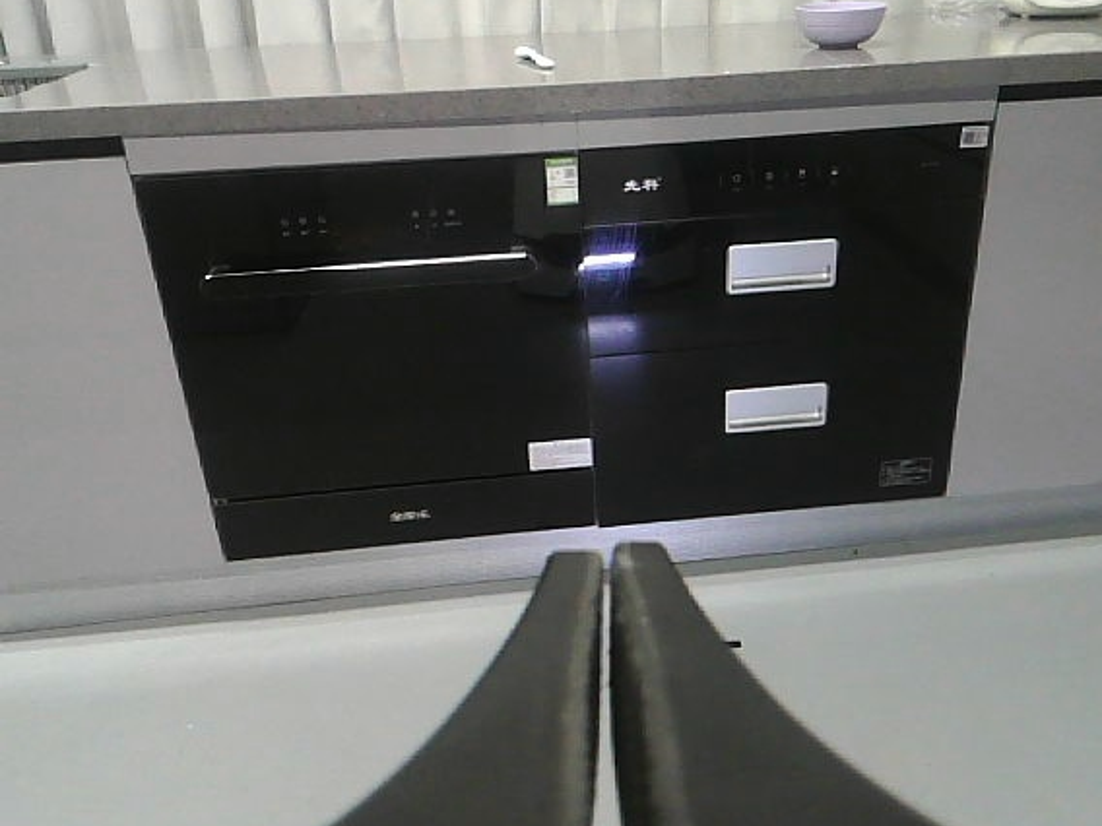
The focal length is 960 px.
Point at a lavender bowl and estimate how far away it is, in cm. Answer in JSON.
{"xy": [841, 22], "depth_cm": 149.5}
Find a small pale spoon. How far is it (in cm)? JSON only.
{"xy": [530, 55], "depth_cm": 145.1}
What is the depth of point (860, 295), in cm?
142.9
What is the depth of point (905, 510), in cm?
160.9
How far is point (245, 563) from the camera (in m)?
1.568
